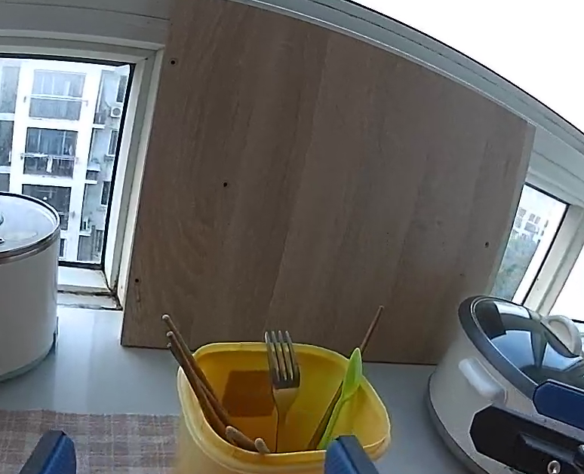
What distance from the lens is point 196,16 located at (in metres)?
0.449

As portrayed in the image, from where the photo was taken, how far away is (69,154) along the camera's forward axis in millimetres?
549

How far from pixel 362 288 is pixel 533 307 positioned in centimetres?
61.9

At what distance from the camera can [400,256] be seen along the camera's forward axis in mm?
624

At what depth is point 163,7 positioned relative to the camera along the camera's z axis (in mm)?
452

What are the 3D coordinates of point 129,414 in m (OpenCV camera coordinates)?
(-0.157, 0.173, 0.412)

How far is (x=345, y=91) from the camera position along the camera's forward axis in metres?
0.532

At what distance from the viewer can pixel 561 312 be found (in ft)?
3.628

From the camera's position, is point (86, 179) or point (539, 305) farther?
point (539, 305)

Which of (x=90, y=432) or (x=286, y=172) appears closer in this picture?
(x=90, y=432)

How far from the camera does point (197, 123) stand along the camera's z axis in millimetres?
480

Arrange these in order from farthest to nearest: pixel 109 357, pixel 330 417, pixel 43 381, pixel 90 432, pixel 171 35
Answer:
pixel 109 357 → pixel 171 35 → pixel 43 381 → pixel 90 432 → pixel 330 417

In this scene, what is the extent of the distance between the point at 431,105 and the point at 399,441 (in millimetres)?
422

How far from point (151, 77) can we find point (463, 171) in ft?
1.400

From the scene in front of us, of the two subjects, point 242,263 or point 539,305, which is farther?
point 539,305

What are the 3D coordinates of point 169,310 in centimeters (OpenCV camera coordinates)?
(-14.2, 8.4, 52.2)

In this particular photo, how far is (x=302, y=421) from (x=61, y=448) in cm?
31.8

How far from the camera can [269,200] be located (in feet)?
1.749

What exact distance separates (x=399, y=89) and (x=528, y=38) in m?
0.418

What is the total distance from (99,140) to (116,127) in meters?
0.028

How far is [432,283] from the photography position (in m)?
0.659

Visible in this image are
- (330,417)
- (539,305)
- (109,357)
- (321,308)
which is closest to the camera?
(330,417)

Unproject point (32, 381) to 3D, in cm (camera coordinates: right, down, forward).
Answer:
(-26.4, 14.4, 40.6)
